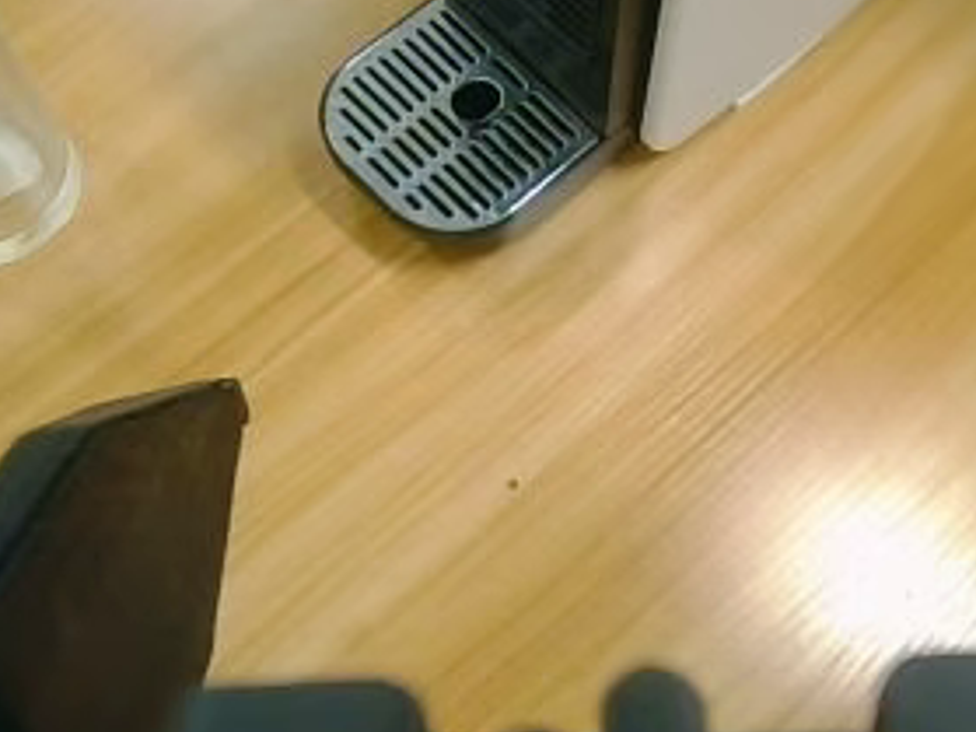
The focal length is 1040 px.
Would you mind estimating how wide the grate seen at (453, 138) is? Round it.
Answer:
8 cm
